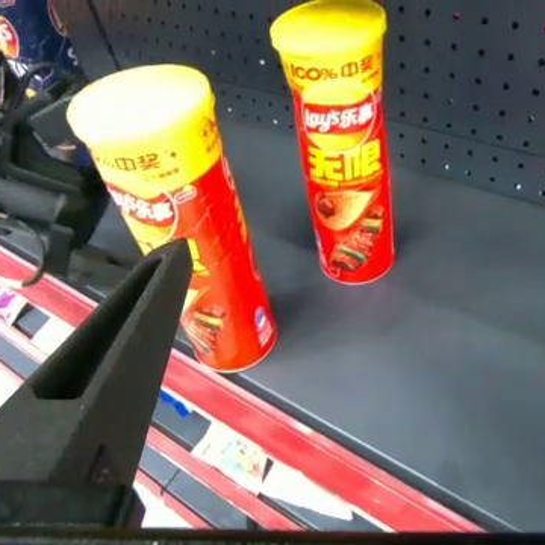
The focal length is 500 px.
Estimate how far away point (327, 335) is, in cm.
38.6
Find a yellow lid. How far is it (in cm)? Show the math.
Pixel: (143, 99)
Endpoints: (69, 120), (210, 85)
Span in the image = sqrt((210 - 69)^2 + (120 - 85)^2) = 145 px
True span: about 6.4 cm
Depth = focal length * true span / span in the image = 500 * 6.4 / 145 = 22.1 cm
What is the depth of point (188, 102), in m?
0.222
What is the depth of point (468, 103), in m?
0.444
